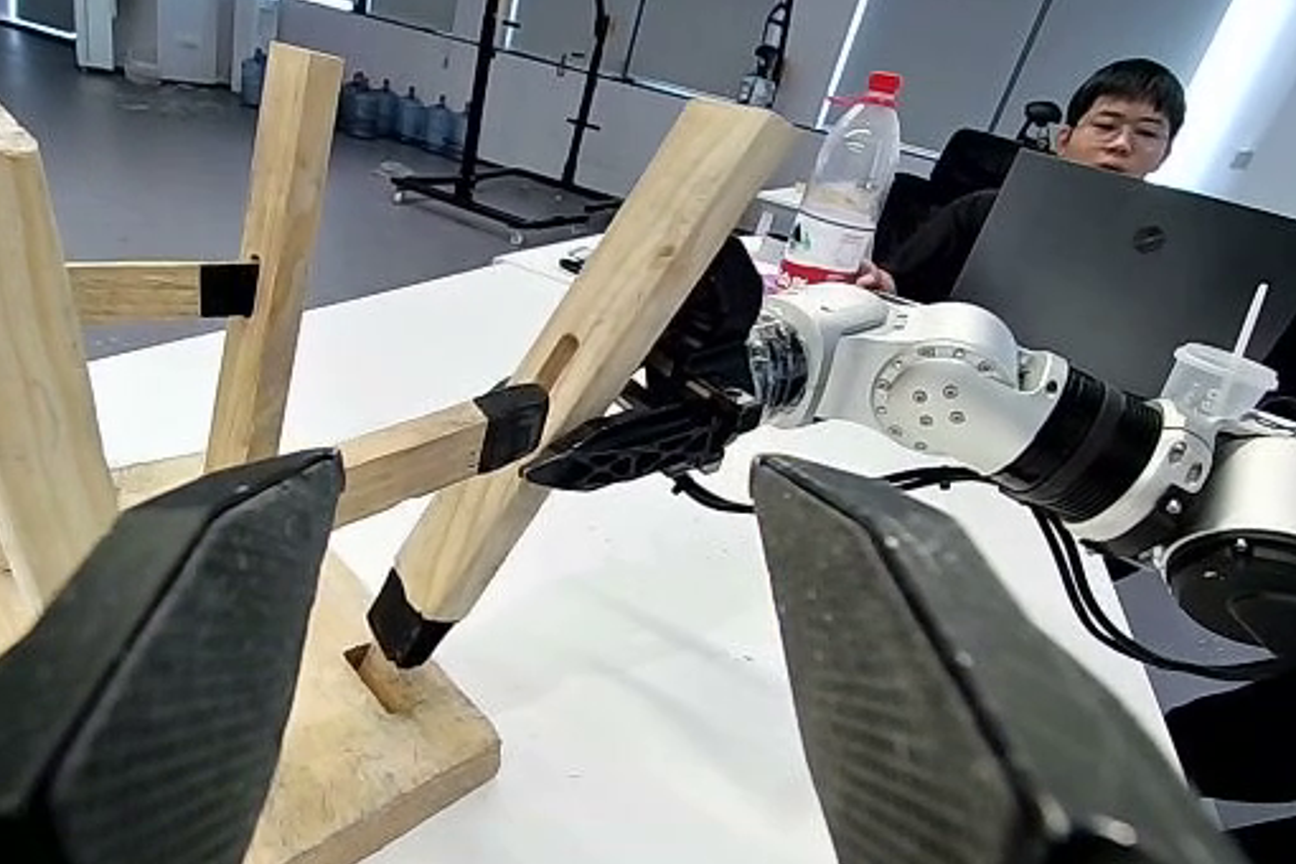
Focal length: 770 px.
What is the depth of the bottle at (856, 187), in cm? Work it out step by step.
Real size ≈ 8.1 cm
Endpoints: (813, 173), (883, 196)
Size in pixels = √((883 − 813)² + (196 − 173)²) = 74 px
Distance from the camera = focal length × real size / size in pixels = 770 × 8.1 / 74 = 84.3 cm
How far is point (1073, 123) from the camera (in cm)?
128.9
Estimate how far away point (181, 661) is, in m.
0.063
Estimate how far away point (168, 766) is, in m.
0.061
